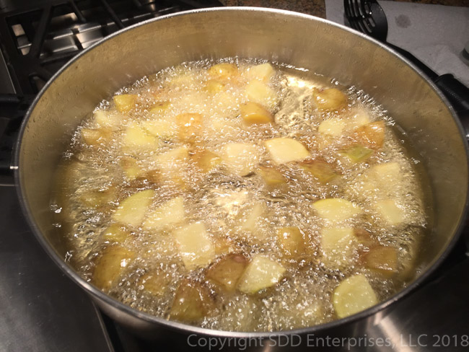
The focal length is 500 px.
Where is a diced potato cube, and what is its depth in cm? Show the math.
Location: (286, 150)
Edges: (265, 146), (309, 154)
Size in the image = sqrt((309 - 265)^2 + (154 - 146)^2) = 45 px
True size: about 3.3 cm
Depth = focal length * true size / size in the image = 500 * 3.3 / 45 = 36.7 cm
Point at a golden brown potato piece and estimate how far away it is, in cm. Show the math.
Location: (192, 302)
Edges: (176, 319), (205, 286)
Size in the image = sqrt((205 - 176)^2 + (319 - 286)^2) = 44 px
True size: about 2.7 cm
Depth = focal length * true size / size in the image = 500 * 2.7 / 44 = 30.7 cm
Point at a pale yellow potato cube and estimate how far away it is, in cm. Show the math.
Location: (336, 209)
Edges: (312, 206), (361, 211)
Size in the image = sqrt((361 - 312)^2 + (211 - 206)^2) = 49 px
True size: about 3.4 cm
Depth = focal length * true size / size in the image = 500 * 3.4 / 49 = 34.7 cm
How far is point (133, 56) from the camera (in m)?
0.442
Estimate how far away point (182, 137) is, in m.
0.394
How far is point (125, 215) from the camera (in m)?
0.345
